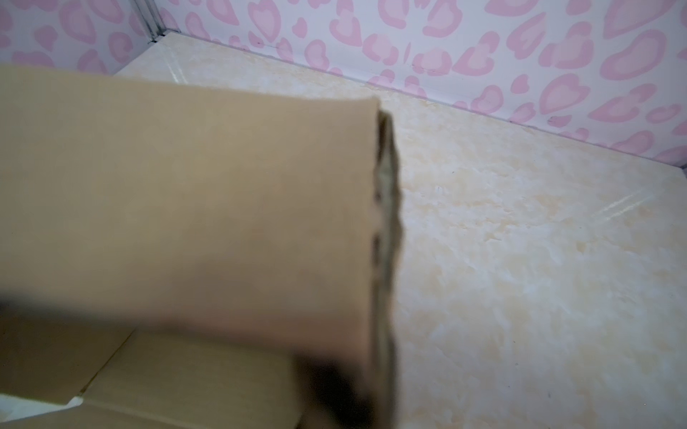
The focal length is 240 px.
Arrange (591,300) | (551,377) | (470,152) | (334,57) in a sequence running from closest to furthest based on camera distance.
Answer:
(551,377)
(591,300)
(470,152)
(334,57)

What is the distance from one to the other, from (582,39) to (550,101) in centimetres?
10.2

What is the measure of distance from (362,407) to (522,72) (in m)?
0.593

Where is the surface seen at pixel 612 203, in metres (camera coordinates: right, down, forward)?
(0.465, -0.019, 0.412)

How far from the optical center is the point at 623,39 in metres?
0.380

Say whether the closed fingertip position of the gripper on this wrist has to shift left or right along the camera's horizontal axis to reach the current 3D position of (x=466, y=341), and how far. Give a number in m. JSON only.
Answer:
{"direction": "right", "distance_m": 0.151}

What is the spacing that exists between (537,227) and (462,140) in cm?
18.8

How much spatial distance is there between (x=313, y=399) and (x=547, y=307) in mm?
319

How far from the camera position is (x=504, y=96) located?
1.610ft

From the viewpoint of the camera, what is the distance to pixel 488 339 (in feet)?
0.957

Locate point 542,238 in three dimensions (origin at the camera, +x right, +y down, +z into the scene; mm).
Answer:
(309, 32, 368)

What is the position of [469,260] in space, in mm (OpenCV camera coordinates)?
(181, 59, 340)

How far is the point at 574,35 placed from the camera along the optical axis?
39.2cm

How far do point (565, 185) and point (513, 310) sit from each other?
0.871 feet

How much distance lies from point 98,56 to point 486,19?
76.7cm

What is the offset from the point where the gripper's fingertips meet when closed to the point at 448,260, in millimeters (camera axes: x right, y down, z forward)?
(151, 8, 243)

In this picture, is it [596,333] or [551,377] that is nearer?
[551,377]

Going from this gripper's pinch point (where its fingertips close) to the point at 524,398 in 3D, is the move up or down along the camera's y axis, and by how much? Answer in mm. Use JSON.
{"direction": "down", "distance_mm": 139}

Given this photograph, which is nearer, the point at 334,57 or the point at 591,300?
the point at 591,300

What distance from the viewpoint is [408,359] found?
275mm

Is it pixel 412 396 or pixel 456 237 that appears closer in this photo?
pixel 412 396

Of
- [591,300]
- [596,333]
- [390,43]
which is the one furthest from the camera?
[390,43]

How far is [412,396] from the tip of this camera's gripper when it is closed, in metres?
0.224

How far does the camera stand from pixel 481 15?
0.407 meters

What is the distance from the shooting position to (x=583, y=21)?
0.377 metres

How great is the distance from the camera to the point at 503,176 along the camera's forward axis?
42.3 cm

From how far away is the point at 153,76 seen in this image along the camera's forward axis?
18.70 inches
